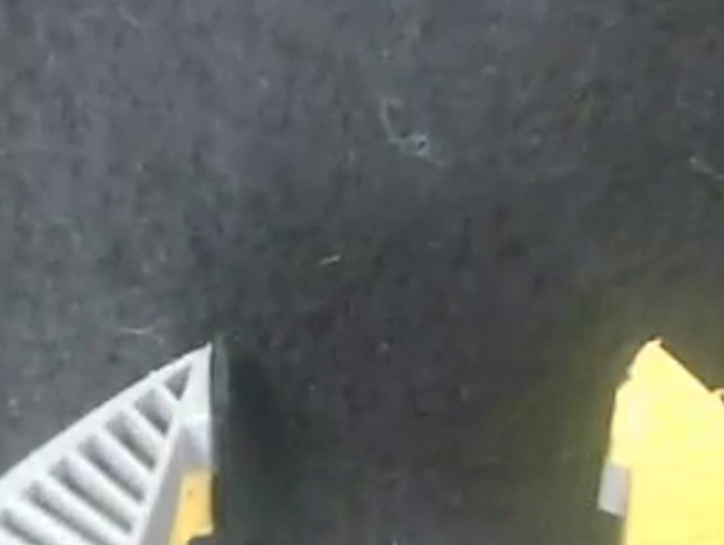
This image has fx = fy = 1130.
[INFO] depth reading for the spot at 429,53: 12 centimetres
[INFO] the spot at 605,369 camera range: 13 centimetres
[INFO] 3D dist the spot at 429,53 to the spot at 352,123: 1 centimetre
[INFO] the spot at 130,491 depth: 10 centimetres
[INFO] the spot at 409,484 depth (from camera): 13 centimetres
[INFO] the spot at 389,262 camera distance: 12 centimetres
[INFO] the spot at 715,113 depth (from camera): 12 centimetres
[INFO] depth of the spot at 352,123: 12 centimetres
